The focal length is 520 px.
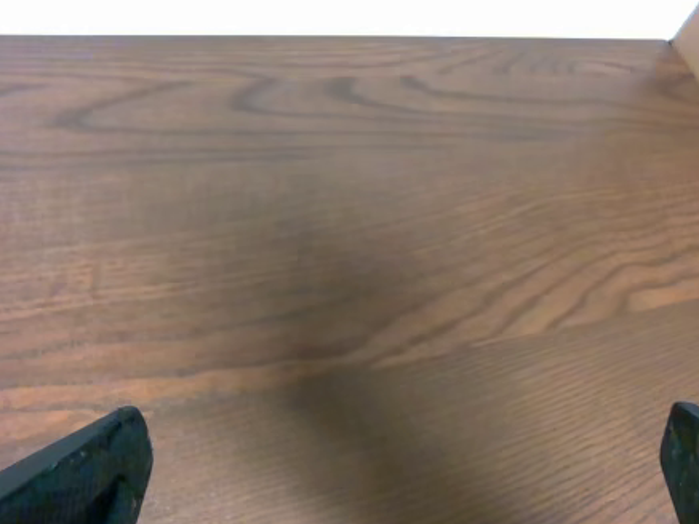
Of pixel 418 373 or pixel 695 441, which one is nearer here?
pixel 695 441

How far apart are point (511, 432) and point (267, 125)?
318 mm

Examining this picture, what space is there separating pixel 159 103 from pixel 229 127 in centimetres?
6.2

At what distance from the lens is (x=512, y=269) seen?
418mm

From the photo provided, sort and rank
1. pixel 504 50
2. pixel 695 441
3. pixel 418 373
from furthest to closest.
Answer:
pixel 504 50
pixel 418 373
pixel 695 441

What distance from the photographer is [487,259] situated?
419 mm

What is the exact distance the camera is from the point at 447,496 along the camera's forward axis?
1.049 feet

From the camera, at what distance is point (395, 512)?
31.2 cm

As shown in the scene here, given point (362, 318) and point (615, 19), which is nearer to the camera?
point (362, 318)

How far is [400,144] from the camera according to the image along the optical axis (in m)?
0.47

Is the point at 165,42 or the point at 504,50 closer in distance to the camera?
the point at 165,42

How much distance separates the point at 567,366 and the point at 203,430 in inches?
10.19

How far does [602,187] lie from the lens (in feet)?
1.59

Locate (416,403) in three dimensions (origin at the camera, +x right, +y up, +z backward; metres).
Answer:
(0.046, -0.096, -0.348)

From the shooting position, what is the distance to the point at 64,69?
0.46 metres

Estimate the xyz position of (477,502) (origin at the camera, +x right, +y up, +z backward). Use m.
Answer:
(0.081, -0.152, -0.320)

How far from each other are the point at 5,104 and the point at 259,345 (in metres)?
0.28

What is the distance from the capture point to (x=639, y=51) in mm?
623

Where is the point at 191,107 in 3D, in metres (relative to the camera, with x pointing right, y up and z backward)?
(-0.134, 0.132, -0.456)

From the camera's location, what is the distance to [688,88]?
1.966ft

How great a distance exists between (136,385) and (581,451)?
0.30 metres

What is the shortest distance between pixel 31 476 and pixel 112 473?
0.70 inches

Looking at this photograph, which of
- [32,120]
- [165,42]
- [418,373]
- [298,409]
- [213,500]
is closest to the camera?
[213,500]
